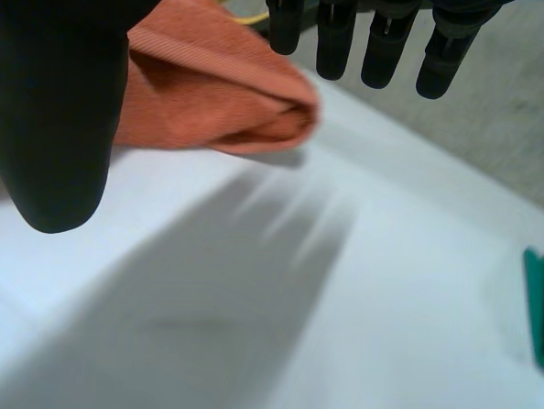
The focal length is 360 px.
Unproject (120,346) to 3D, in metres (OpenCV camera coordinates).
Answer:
(-0.060, 0.056, 0.142)

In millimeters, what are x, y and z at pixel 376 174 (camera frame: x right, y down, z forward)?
(108, -31, 371)

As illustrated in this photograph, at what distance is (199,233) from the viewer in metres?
0.203

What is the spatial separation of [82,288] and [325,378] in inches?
4.55

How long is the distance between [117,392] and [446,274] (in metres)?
0.242

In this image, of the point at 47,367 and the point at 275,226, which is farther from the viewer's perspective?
the point at 275,226

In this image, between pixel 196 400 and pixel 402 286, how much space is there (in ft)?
0.522

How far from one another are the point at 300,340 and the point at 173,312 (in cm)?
6.3

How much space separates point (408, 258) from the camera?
0.275 meters

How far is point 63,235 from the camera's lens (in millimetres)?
169

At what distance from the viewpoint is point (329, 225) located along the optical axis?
0.864ft

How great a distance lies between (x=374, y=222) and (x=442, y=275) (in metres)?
0.064

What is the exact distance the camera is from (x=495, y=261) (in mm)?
332

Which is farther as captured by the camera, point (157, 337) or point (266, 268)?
point (266, 268)

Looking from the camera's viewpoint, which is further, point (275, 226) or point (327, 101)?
point (327, 101)

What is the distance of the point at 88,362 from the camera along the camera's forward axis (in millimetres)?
133

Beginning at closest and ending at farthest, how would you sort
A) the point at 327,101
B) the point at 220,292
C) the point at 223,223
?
the point at 220,292 → the point at 223,223 → the point at 327,101

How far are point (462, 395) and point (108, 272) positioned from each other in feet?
0.632

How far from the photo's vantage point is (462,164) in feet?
1.821

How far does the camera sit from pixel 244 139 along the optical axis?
0.917ft

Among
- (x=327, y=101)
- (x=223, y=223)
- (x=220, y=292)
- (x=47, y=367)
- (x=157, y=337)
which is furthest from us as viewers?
(x=327, y=101)

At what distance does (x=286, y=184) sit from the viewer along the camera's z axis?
0.281 metres

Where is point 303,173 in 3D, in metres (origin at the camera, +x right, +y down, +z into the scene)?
(0.027, -0.026, 0.305)
